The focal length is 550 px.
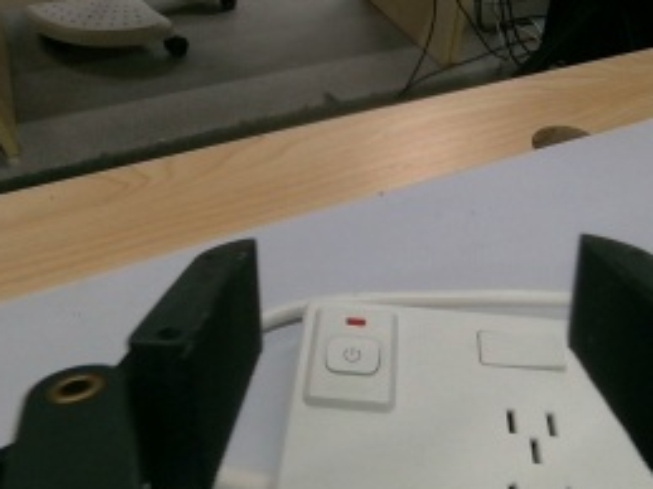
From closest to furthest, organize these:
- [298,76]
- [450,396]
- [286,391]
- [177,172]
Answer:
1. [450,396]
2. [286,391]
3. [177,172]
4. [298,76]

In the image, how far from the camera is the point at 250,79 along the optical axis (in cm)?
160.0

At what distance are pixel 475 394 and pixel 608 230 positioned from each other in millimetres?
137

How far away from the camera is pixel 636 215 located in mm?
268

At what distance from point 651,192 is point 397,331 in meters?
0.18

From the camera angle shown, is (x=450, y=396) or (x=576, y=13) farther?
(x=576, y=13)

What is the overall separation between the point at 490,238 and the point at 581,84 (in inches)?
8.23

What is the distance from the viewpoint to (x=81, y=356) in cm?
21.6

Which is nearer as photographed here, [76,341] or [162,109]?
[76,341]

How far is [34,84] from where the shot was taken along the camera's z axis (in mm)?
1576

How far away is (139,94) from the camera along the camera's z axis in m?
1.54

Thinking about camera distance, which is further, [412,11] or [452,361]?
[412,11]

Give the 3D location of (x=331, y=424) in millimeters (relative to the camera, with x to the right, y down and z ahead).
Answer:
(2, 56, 169)

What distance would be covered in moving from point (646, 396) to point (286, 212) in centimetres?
23.9

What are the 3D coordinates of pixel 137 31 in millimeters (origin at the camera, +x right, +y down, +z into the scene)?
(-533, -604, 1583)

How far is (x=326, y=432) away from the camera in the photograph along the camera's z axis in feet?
0.55

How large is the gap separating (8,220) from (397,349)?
0.23m

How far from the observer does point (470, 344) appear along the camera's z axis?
0.19 m

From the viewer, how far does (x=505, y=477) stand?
15.7cm

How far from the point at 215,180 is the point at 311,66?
141.6 centimetres

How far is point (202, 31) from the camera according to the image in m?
1.80

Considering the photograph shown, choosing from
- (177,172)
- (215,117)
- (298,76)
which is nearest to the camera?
(177,172)

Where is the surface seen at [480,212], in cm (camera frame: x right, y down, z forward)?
(7.7, -1.6, 26.9)
